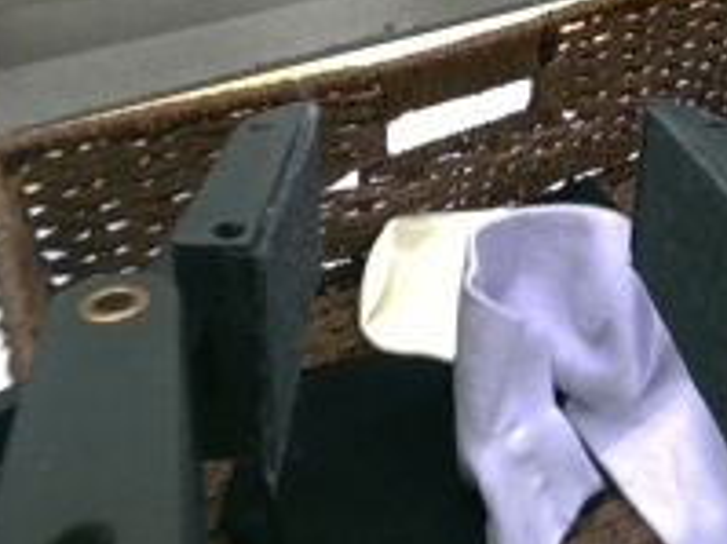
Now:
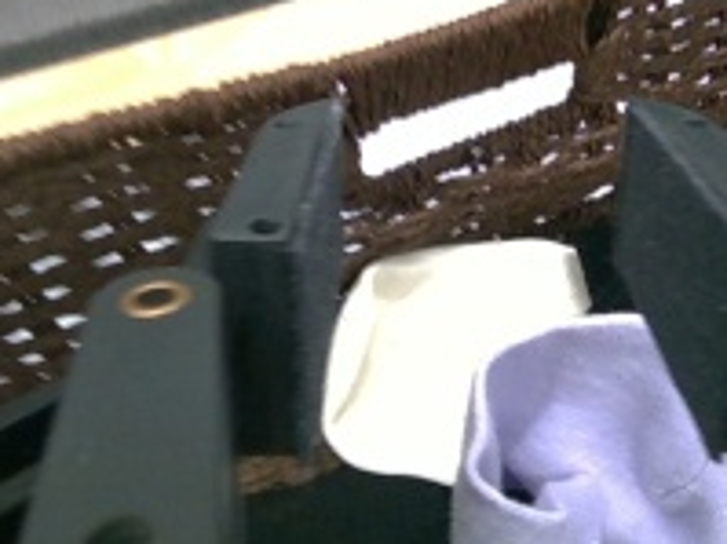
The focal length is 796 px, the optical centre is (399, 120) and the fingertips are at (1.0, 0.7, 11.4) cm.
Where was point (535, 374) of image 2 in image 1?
[506, 251]
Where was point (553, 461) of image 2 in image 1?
[519, 312]
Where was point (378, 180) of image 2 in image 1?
[396, 157]
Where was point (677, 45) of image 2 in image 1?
[603, 71]
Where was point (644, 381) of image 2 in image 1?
[573, 250]
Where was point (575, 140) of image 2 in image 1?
[533, 137]
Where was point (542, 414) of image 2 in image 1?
[512, 283]
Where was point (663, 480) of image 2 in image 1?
[586, 313]
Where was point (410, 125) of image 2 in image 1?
[421, 116]
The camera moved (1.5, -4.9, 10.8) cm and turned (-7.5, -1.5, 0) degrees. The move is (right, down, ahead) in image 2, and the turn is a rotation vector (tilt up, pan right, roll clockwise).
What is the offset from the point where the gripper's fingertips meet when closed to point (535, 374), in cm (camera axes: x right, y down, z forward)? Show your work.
In image 1: (506, 251)
Lens distortion: small
With the camera's turn undone = (506, 251) rotated by (7.5, 1.5, 0) degrees = (526, 146)
Shift in y = 146 − 374 = -228 px
Pixels from centre = 146 − 120 = 26 px
Depth = (focal length × move down − pixels from centre × move ahead) / shift = (796 × (-4.9) − 26 × 10.8) / (-228) = (-3900.4 − 280.8) / (-228) = -4181.2 / (-228) = 18.3 cm
Right of the camera = (x − centre x) × depth / focal length = (535 − 399) × 18.3 / 796 = 3.1 cm
Down from the camera = (y − centre y) × depth / focal length = (374 − 120) × 18.3 / 796 = 5.8 cm
From the fingertips = (right, down, depth) − fingertips = (3.1, 5.8, 18.3) − (1.0, 0.7, 11.4) = (2.1, 5.1, 6.9) cm
Is that point where the fingertips would close? no
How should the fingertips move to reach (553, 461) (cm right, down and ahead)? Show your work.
In image 1: (519, 312)
Lens distortion: small
With the camera's turn undone = (519, 312) rotated by (7.5, 1.5, 0) degrees = (537, 205)
Shift in y = 205 − 461 = -256 px
Pixels from centre = 205 − 120 = 85 px
Depth = (focal length × move down − pixels from centre × move ahead) / shift = (796 × (-4.9) − 85 × 10.8) / (-256) = (-3900.4 − 918) / (-256) = -4818.4 / (-256) = 18.8 cm
Right of the camera = (x − centre x) × depth / focal length = (553 − 399) × 18.8 / 796 = 3.6 cm
Down from the camera = (y − centre y) × depth / focal length = (461 − 120) × 18.8 / 796 = 8.1 cm
From the fingertips = (right, down, depth) − fingertips = (3.6, 8.1, 18.8) − (1.0, 0.7, 11.4) = (2.6, 7.4, 7.4) cm
Is that point where the fingertips would close? no
